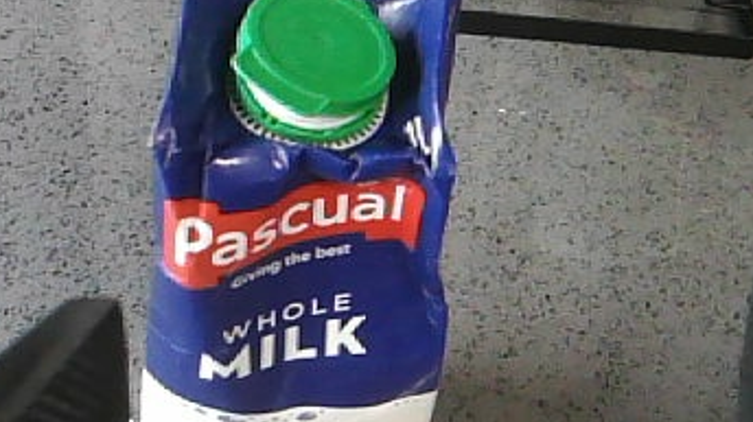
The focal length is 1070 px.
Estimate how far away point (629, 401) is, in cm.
38.0
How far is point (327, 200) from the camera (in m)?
0.21
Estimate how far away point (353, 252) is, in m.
0.22
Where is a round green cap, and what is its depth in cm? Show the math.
Position in the image: (314, 62)
Edges: (237, 40), (388, 87)
Apparent span = √((388 − 237)² + (87 − 40)²) = 158 px
True span ≈ 2.9 cm
Distance = focal length × true span ÷ apparent span = 1070 × 2.9 ÷ 158 = 19.6 cm
